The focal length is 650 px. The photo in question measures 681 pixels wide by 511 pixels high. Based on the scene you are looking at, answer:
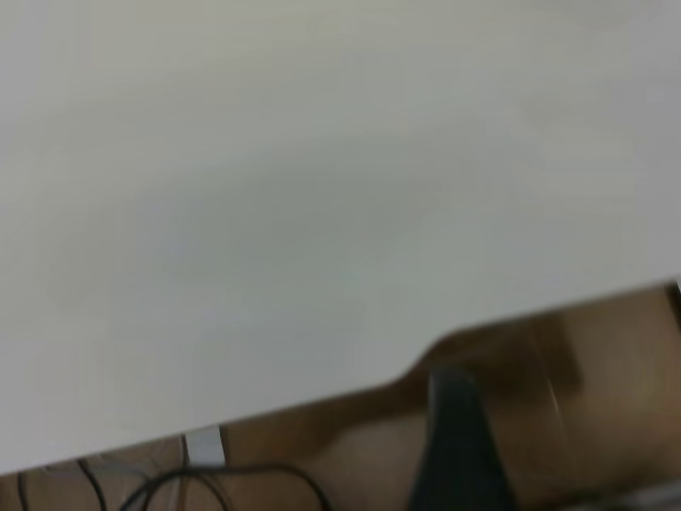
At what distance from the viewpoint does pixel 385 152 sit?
0.490 m

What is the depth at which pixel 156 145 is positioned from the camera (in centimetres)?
49.0

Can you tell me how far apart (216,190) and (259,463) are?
36.91 inches

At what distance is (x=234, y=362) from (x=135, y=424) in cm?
7.5

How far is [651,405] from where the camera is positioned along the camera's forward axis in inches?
50.70

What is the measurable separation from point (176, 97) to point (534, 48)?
28.0 cm

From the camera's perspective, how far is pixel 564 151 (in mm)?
491

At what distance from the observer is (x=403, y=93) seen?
1.650ft

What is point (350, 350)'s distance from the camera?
1.477 feet

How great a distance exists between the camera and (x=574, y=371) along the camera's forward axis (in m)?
1.311

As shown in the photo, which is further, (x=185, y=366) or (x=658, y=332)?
(x=658, y=332)

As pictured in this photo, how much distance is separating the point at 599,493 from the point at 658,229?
0.927m

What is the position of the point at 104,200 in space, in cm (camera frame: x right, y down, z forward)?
(-17.7, -4.6, 47.8)

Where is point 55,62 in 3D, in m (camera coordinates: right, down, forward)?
(-0.225, -0.155, 0.507)

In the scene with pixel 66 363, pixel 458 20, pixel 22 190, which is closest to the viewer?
pixel 66 363

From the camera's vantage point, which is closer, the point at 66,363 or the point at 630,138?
the point at 66,363

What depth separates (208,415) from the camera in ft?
1.439

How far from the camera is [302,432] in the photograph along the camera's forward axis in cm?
131.3

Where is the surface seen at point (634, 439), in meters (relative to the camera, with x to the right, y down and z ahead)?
(0.553, 0.339, 1.269)

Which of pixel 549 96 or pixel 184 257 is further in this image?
pixel 549 96

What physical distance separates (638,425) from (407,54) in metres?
1.041

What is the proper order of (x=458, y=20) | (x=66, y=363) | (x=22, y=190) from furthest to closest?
1. (x=458, y=20)
2. (x=22, y=190)
3. (x=66, y=363)

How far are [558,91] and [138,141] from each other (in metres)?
0.320
